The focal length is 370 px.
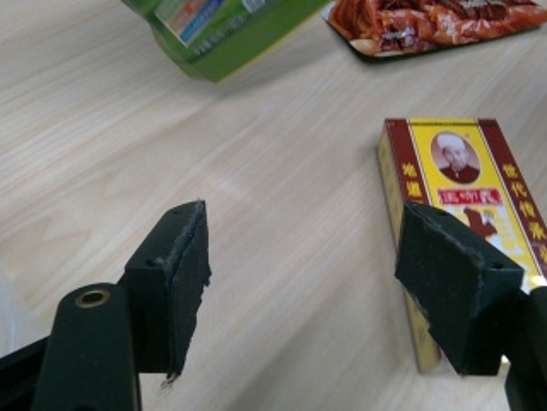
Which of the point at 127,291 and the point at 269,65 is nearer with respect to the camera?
the point at 127,291

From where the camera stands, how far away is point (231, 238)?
7.11 inches

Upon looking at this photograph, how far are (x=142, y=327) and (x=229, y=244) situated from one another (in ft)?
0.355

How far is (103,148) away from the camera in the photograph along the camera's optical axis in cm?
21.3

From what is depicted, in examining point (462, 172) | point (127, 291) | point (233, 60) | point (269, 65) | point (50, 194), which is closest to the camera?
point (127, 291)

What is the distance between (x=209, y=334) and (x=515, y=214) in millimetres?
140

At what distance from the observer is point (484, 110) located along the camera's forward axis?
9.08 inches

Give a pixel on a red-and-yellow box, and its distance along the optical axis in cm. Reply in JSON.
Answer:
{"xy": [470, 197], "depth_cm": 16.4}

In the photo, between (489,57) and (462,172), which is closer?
(462,172)

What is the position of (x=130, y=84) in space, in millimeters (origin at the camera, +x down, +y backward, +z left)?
(-79, -243, 94)

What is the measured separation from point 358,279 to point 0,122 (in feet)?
0.749

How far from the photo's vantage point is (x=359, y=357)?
15.1cm

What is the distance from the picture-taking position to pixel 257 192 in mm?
196

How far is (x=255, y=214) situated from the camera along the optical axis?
188 mm

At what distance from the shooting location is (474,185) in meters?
0.168

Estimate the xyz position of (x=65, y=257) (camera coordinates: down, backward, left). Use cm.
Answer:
(2.5, -17.5, 9.8)

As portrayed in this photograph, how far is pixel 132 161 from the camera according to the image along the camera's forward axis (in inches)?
8.15

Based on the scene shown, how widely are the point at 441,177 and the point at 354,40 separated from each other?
138mm
